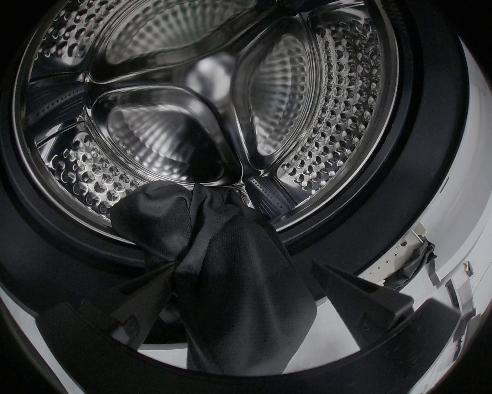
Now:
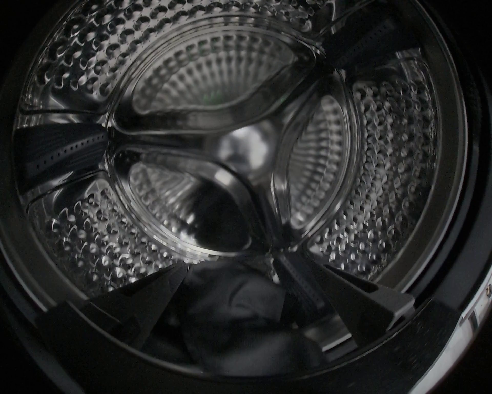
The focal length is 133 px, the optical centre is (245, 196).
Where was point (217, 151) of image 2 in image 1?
[184, 82]
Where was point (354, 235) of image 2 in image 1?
[315, 157]
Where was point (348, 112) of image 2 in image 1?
[311, 49]
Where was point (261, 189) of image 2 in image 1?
[226, 114]
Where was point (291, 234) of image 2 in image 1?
[262, 162]
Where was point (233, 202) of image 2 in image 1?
[203, 130]
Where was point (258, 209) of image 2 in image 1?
[226, 134]
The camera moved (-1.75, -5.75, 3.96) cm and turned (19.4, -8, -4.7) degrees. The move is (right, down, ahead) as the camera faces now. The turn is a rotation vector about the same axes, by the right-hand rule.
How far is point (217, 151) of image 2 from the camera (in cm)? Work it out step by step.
In image 1: (184, 82)
Lens distortion: too large to triangulate
Depth ≈ 18.0 cm
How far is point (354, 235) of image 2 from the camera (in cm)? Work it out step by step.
In image 1: (315, 157)
Lens distortion: too large to triangulate
Depth ≈ 20.9 cm
